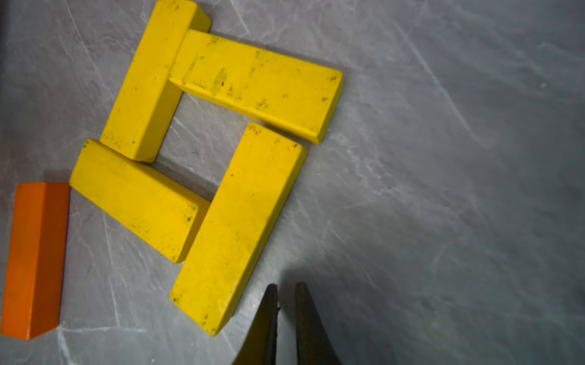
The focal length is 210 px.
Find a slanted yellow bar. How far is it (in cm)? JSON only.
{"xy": [269, 157], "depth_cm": 9.5}
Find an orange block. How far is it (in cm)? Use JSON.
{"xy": [43, 212], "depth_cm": 13.1}
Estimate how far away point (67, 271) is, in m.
0.138
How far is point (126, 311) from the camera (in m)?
0.123
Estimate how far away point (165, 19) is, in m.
0.120
